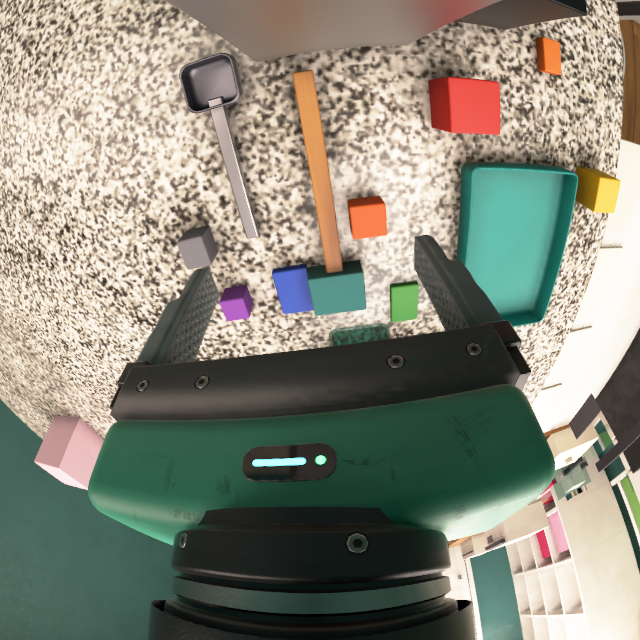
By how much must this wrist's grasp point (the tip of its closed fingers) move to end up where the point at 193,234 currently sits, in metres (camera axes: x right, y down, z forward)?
(-0.126, -0.059, 0.129)

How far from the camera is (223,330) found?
40.3cm

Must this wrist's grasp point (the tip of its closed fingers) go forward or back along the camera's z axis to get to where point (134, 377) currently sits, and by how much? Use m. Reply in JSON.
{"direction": "back", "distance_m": 0.080}

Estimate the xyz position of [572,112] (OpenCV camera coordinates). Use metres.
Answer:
(0.289, -0.238, 0.209)

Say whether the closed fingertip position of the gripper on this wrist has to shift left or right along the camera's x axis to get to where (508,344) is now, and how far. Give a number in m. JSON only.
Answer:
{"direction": "right", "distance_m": 0.064}

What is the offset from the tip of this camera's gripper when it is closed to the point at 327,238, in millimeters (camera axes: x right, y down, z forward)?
(12, -53, 140)

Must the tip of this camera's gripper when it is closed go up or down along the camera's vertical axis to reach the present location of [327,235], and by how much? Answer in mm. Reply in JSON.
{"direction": "up", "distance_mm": 55}

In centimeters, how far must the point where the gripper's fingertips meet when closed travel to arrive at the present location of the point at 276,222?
17.0

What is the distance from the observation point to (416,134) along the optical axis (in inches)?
9.88

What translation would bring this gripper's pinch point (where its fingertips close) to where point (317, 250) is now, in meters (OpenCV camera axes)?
(0.002, -0.047, 0.170)

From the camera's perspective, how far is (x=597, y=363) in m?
0.590

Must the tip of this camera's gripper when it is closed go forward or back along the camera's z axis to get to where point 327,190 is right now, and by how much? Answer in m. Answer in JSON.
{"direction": "forward", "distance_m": 0.109}

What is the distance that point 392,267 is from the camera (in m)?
0.348

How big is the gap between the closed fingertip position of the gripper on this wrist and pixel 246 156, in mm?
177

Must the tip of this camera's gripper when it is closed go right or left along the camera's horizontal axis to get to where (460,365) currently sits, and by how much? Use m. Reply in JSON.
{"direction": "right", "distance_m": 0.038}

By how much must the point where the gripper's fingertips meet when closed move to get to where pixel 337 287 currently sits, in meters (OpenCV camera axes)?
(0.023, -0.006, 0.166)

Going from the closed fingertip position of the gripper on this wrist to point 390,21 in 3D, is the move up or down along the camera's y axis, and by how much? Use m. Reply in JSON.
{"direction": "up", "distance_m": 0.154}

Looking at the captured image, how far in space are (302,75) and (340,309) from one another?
0.245m
